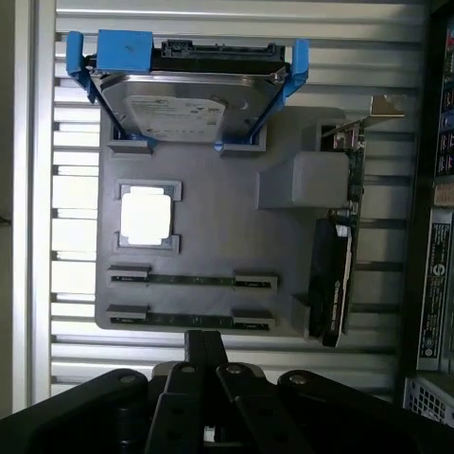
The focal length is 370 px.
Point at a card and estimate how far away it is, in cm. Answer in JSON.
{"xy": [335, 273], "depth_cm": 26.1}
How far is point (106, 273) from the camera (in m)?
0.34
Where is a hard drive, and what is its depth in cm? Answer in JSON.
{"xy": [189, 100], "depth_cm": 21.2}
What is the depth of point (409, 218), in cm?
32.4
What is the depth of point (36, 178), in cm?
34.9
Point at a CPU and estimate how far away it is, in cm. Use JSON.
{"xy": [146, 216], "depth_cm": 32.0}
